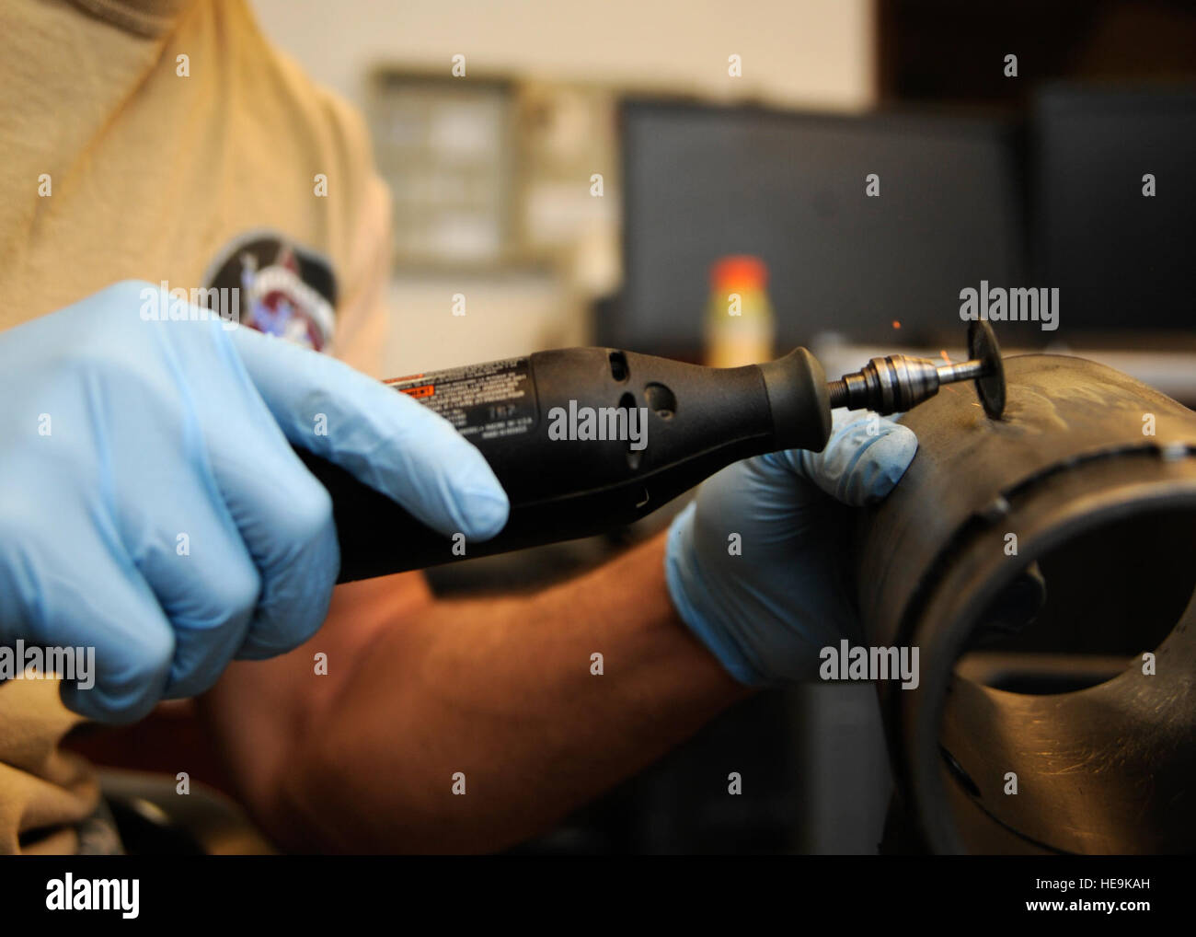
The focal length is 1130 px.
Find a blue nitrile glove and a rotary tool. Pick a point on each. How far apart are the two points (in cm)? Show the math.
Blue nitrile glove: pixel (782, 549), depth ≈ 33.7 cm
Rotary tool: pixel (622, 437), depth ≈ 27.1 cm
Gap across the image ≈ 5.8 cm
Depth gap = 33.7 − 27.1 = 6.6 cm
Straight-line distance = √(gap across the image² + depth gap²) = √(5.8² + 6.6²) = 8.8 cm
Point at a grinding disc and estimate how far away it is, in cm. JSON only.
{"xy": [992, 367], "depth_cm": 26.2}
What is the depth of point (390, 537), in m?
0.289
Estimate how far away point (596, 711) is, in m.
0.379
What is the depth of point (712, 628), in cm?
36.2
